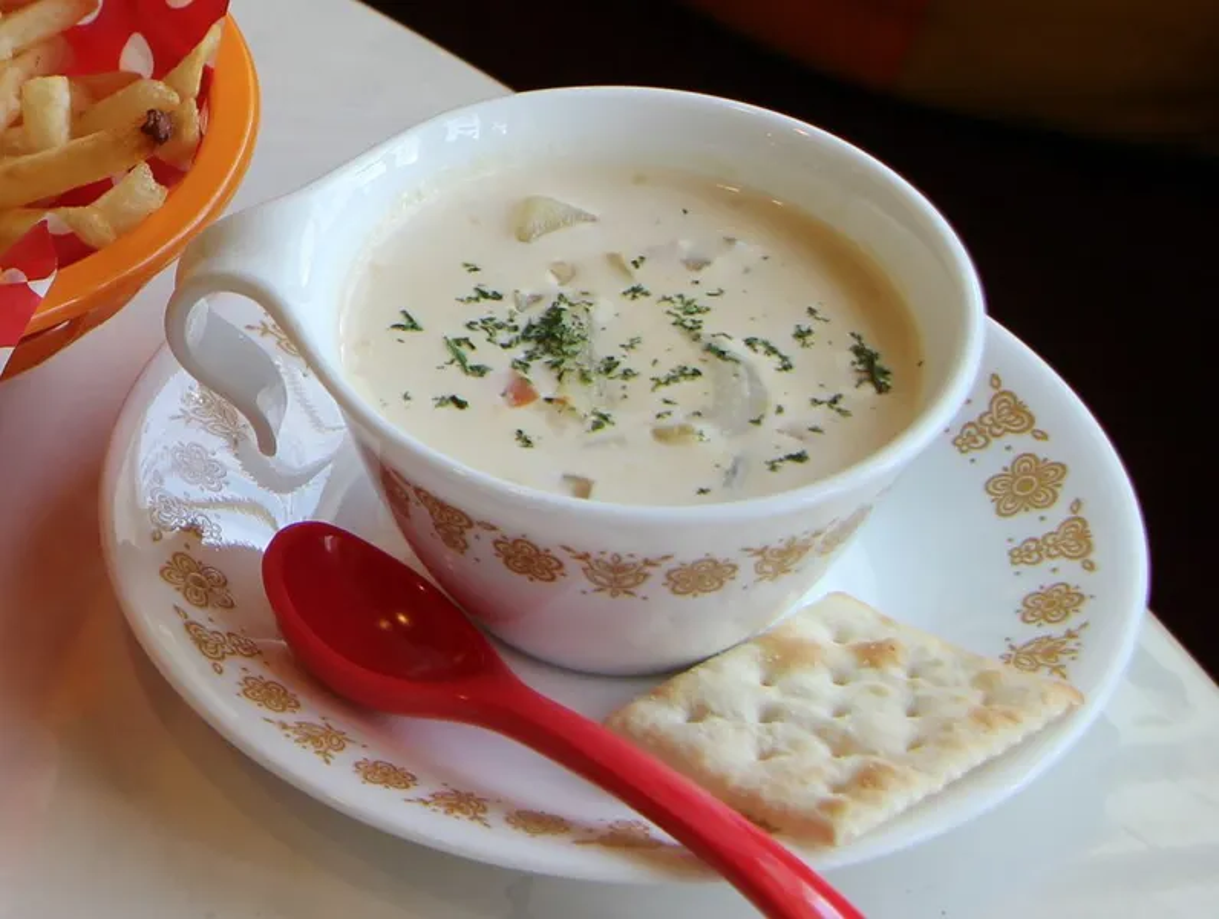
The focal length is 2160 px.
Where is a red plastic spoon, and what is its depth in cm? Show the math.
Position in the image: (478, 688)
Edge pixels: (267, 555), (859, 918)
Span in the image = √((859 - 267)² + (918 - 555)²) = 694 px
Physical span ≈ 10.6 cm
Depth = focal length · physical span / span in the image = 2160 · 10.6 / 694 = 33.0 cm
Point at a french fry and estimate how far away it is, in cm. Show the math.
Position in the image: (117, 209)
Edge pixels: (72, 232), (160, 184)
Span in the image = √((160 - 72)² + (232 - 184)²) = 100 px
Physical span ≈ 1.6 cm
Depth = focal length · physical span / span in the image = 2160 · 1.6 / 100 = 34.6 cm
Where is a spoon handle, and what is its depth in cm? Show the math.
Position in the image: (669, 804)
Edge pixels: (498, 691), (862, 918)
Span in the image = √((862 - 498)² + (918 - 691)²) = 429 px
Physical span ≈ 6.0 cm
Depth = focal length · physical span / span in the image = 2160 · 6.0 / 429 = 30.2 cm
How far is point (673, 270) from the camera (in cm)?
37.3
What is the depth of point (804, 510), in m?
0.314
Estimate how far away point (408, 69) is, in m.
0.474
